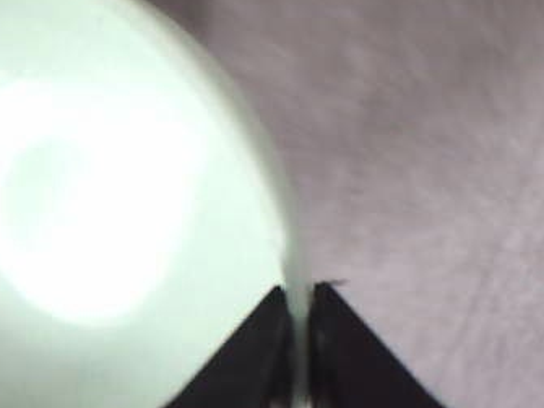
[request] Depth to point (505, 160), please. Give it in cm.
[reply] Around 21.1 cm.
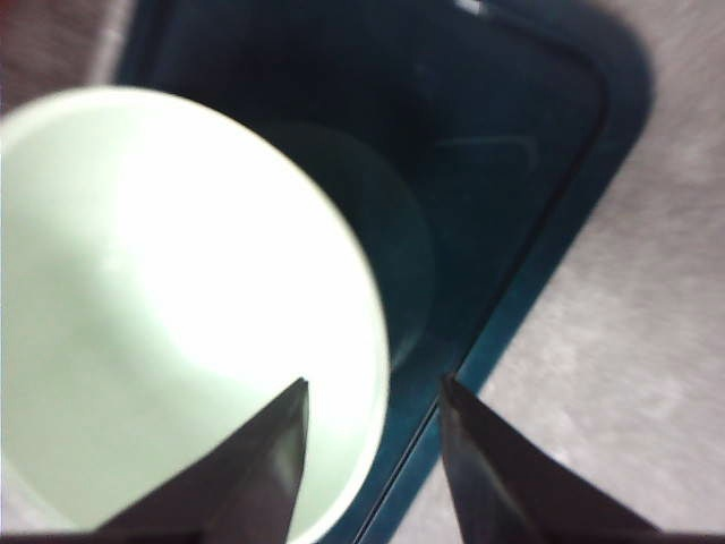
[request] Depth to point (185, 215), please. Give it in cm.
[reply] Around 15.5 cm.
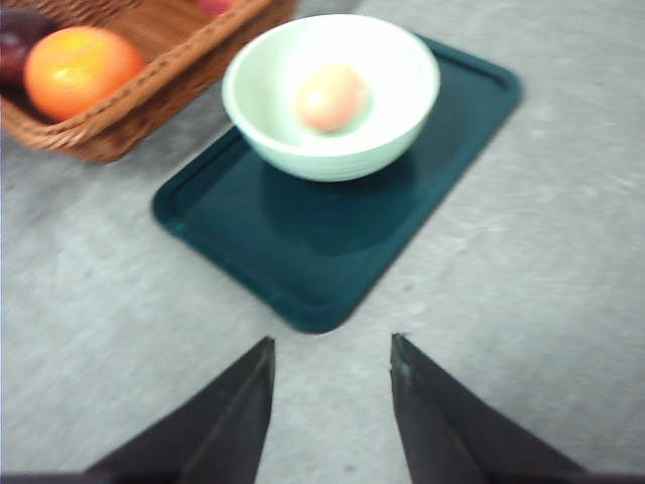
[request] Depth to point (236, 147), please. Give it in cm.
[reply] Around 34.5 cm.
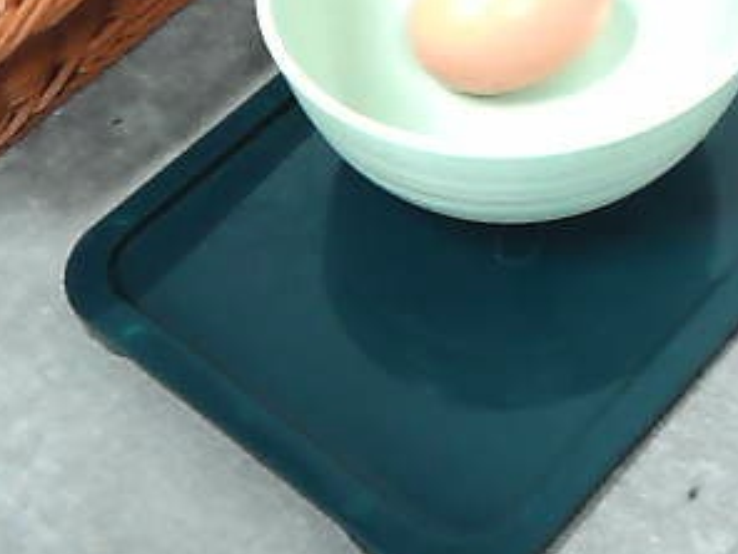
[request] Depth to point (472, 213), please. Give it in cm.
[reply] Around 28.6 cm.
